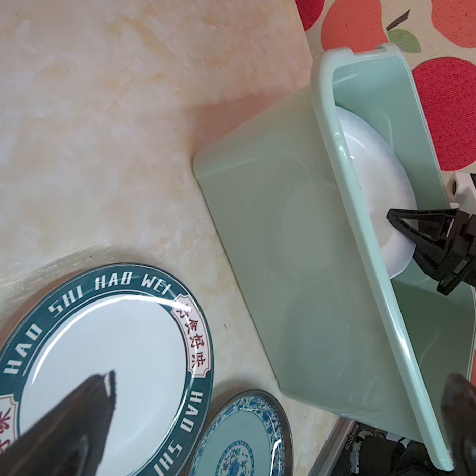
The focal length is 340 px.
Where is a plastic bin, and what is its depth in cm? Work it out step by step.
Position in the image: (366, 338)
Edges: (294, 95), (394, 432)
Size in pixels = √((394 − 294)² + (432 − 95)²) = 352 px
True size ≈ 30.2 cm
Distance = focal length × true size / size in pixels = 340 × 30.2 / 352 = 29.2 cm
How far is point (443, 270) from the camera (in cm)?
36.7
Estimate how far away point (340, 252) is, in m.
0.291
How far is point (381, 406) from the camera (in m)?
0.319
